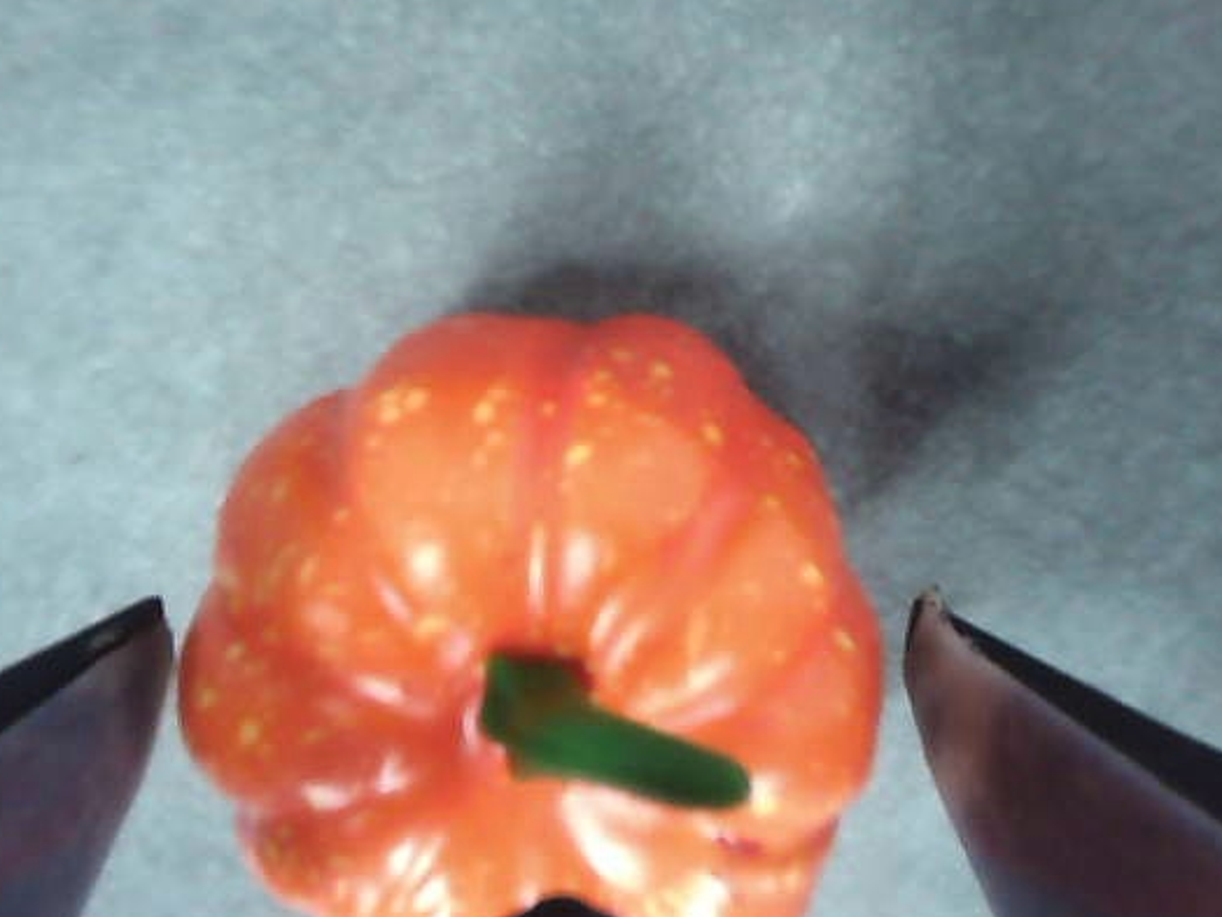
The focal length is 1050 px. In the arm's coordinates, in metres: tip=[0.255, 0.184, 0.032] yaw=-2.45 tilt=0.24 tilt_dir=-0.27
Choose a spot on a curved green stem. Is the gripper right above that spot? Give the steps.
Curved green stem: pixel (600, 743)
Where the gripper would land: (542, 626)
Offset right in the image ~ 0.011 m
Offset up in the image ~ 0.008 m (measured in the arm's xy plane; from this camera angle, the point appears below the landing spot)
Image right, in the arm's axes = (cos(yaw), sin(yaw)) = (cos(-2.45), sin(-2.45)) = (-0.770, -0.638)
Image up, in the arm's axes = (-sin(yaw), cos(yaw)) = (0.638, -0.770)
Move = offset right * image right + offset up * image up = 0.011 * (-0.770, -0.638) + 0.008 * (0.638, -0.770) = (-0.003, -0.013) m
New position = tip + move = (0.255, 0.184) + (-0.003, -0.013) = (0.252, 0.171) m
Length of the move = sqrt((-0.003)**2 + (-0.013)**2) = 0.013 m
Lined up (within 0.02 m)? 0.013 < 0.02, so yes
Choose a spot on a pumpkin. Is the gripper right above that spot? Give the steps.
Pumpkin: pixel (530, 624)
Where the gripper would land: (542, 626)
Offset right in the image ~ 0.004 m
Offset up in the image ~ 0.014 m
Image right, in the arm's axes = (cos(yaw), sin(yaw)) = (cos(-2.45), sin(-2.45)) = (-0.770, -0.638)
Image up, in the arm's axes = (-sin(yaw), cos(yaw)) = (0.638, -0.770)
Move = offset right * image right + offset up * image up = 0.004 * (-0.770, -0.638) + 0.014 * (0.638, -0.770) = (0.006, -0.013) m
New position = tip + move = (0.255, 0.184) + (0.006, -0.013) = (0.261, 0.171) m
Length of the move = sqrt(0.006**2 + (-0.013)**2) = 0.014 m
Lined up (within 0.02 m)? 0.014 < 0.02, so yes
